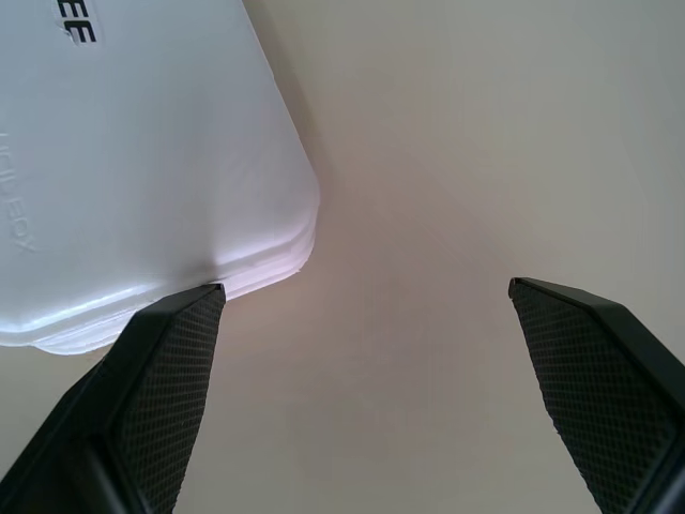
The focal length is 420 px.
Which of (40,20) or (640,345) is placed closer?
(640,345)

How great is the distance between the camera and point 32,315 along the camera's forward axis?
0.283 feet

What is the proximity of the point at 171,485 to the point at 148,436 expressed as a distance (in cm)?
1.5

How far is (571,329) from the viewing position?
77mm

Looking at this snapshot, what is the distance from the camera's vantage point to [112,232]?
3.64 inches

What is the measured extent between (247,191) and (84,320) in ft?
0.152

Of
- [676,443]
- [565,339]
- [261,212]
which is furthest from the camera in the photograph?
[261,212]

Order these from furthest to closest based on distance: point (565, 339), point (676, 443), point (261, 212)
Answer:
point (261, 212) → point (565, 339) → point (676, 443)

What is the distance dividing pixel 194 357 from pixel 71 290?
0.034 m

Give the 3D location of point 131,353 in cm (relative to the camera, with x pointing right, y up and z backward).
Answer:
(-3.1, -1.5, -6.4)

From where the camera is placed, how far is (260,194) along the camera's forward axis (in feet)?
0.343

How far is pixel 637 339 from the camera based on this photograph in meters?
0.066

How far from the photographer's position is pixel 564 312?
0.079m

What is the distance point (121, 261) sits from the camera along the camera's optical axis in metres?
0.092

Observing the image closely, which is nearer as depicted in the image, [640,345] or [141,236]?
[640,345]

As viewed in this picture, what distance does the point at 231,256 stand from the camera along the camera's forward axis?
0.326 ft

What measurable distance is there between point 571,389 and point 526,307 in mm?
22

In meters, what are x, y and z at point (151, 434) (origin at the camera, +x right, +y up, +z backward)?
(-0.027, -0.026, -0.062)

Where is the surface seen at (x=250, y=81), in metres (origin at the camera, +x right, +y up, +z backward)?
(-0.023, 0.046, -0.112)

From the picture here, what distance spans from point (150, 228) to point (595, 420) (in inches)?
3.74

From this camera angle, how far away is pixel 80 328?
0.092 metres

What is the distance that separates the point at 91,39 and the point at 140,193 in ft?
0.139

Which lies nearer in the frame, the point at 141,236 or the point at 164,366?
the point at 164,366
